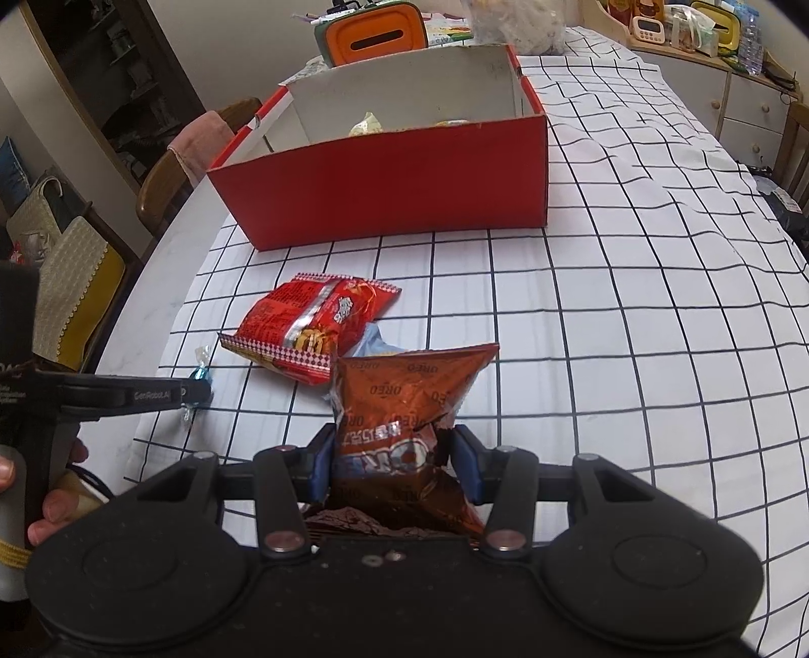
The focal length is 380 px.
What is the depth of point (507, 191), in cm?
25.8
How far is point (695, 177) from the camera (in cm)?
27.6
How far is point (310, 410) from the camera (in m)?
0.25
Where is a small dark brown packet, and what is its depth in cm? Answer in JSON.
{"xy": [394, 405], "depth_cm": 12.0}
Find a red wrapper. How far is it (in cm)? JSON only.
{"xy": [313, 318], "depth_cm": 24.7}
